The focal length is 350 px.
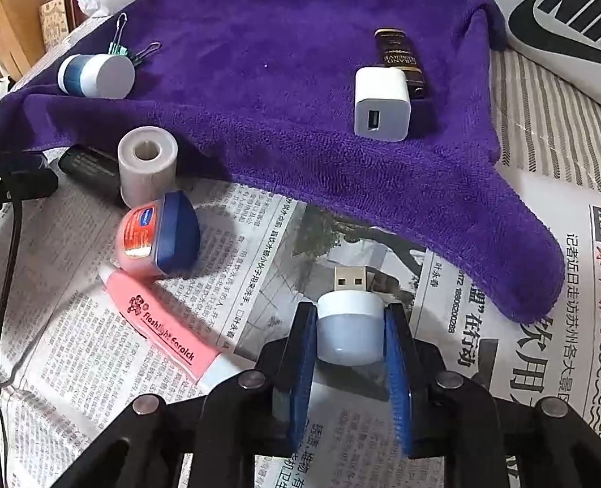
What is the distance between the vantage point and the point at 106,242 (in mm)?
161

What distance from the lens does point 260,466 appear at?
10.3 centimetres

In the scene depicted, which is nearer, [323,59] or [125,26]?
[323,59]

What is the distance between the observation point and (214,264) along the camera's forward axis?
148 mm

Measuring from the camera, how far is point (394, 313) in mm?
107

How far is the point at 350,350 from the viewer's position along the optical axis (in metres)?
0.107

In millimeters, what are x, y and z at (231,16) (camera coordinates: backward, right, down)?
(-264, -71, -205)

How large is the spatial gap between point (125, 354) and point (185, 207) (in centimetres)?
6.9

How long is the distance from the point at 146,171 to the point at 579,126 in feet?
0.839

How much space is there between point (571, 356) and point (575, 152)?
0.130 metres

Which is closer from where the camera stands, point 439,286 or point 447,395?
point 447,395

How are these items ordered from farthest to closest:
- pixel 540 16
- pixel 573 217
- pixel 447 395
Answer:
pixel 540 16 > pixel 573 217 > pixel 447 395

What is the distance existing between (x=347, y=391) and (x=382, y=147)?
88 millimetres

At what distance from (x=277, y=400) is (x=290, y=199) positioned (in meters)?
0.100

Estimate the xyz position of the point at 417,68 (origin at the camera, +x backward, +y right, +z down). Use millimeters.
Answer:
(-181, 68, -106)

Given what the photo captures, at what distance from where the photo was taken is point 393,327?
0.101m

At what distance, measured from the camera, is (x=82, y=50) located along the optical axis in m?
0.236

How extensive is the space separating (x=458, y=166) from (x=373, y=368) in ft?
0.255

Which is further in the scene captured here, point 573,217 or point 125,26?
point 125,26

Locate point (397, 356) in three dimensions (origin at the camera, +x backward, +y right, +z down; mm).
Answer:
(-88, 26, 31)

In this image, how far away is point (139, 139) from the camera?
0.469ft

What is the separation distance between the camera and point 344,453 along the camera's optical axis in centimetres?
10.3

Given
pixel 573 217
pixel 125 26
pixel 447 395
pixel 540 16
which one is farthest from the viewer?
pixel 125 26
